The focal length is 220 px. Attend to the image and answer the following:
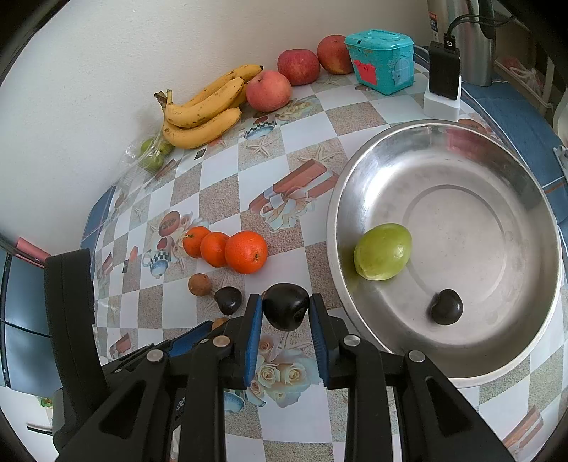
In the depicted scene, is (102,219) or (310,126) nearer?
(310,126)

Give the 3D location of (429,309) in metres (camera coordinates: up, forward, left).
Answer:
(-0.051, 0.138, -0.116)

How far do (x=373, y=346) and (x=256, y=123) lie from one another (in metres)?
0.332

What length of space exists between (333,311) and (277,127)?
0.249m

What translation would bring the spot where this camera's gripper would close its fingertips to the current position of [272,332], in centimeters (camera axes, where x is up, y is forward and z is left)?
(-4.2, 5.4, 1.0)

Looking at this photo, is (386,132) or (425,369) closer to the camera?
(425,369)

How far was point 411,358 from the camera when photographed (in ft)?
0.208

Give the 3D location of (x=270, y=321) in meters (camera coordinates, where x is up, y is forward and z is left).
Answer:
(-0.045, 0.123, 0.007)

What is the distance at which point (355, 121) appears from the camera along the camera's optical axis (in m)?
0.229

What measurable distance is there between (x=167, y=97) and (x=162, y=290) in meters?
0.354

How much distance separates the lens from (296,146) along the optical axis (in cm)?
24.9

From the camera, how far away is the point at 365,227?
0.180m

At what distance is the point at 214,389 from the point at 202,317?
0.183 m

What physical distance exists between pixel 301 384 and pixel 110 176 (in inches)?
28.88

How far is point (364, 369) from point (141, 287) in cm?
33.0

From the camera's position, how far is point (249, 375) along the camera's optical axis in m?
0.068

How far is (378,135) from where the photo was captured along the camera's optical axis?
0.173m

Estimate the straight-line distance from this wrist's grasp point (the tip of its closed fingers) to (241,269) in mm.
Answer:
73

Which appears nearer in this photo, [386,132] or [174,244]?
[386,132]

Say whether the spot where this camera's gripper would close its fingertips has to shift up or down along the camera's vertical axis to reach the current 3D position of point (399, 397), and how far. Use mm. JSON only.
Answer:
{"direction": "down", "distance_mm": 21}

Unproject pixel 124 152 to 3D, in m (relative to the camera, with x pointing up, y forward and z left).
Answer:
(0.240, 0.418, 0.414)

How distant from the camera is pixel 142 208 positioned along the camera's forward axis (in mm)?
350

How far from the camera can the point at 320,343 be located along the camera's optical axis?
8.3 cm

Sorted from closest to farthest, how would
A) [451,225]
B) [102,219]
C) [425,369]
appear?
[425,369] < [451,225] < [102,219]

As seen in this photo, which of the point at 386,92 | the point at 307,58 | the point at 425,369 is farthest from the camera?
the point at 307,58

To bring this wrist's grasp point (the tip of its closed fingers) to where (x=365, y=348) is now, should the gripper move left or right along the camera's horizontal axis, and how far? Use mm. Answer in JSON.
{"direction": "right", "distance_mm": 30}

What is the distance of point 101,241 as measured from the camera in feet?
1.300
